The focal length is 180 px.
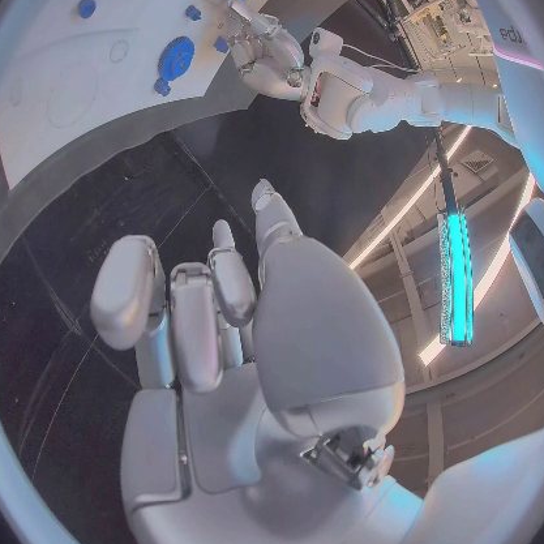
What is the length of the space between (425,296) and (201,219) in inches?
120.23

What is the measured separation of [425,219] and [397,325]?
163.3 centimetres

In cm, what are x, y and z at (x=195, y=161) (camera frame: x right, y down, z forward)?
(-40.1, -45.5, 78.7)

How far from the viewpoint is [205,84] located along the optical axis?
0.290 m

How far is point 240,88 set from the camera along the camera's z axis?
1.486 feet

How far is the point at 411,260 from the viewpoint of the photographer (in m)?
2.416

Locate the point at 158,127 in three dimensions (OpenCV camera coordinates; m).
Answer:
(-0.242, -0.241, 0.274)

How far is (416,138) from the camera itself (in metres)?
1.003

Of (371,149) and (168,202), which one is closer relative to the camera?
(168,202)

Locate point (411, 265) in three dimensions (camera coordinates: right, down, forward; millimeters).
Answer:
(2310, -50, 2376)

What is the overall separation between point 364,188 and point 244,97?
101.5 cm

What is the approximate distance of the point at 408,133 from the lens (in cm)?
97.9

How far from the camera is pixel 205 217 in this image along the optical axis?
2.874 feet

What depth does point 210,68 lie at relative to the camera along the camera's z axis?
0.837ft

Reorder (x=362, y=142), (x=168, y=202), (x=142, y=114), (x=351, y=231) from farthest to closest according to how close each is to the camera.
(x=351, y=231), (x=362, y=142), (x=168, y=202), (x=142, y=114)

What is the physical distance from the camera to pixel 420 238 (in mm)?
2401

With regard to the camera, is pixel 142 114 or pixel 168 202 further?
pixel 168 202

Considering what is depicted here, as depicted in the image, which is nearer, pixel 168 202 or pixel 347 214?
pixel 168 202

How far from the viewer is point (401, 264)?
7.413ft

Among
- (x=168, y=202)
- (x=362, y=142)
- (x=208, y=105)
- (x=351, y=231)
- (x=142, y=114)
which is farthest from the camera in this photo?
(x=351, y=231)

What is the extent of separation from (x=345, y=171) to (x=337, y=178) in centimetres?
7.2

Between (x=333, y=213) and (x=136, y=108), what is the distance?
4.075 feet

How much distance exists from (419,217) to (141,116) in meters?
3.684
